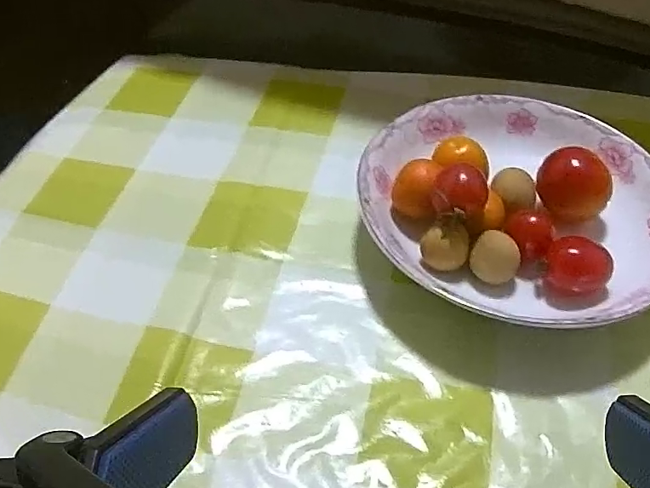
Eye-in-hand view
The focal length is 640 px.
Would a 2 centimeters slot accommodate the cherry tomato @ column 575, row 180 widthwise?
(1) Yes (2) No
-> 2
Report the depth value at the small red tomato @ column 579, row 267.
(1) 61 centimeters (2) 30 centimeters
-> 2
The flowered plate @ column 646, row 226 — depth?
(1) 34 centimeters (2) 20 centimeters
-> 1
How far does the camera sit from the cherry tomato @ column 575, row 180?
(1) 33 centimeters (2) 67 centimeters
-> 1
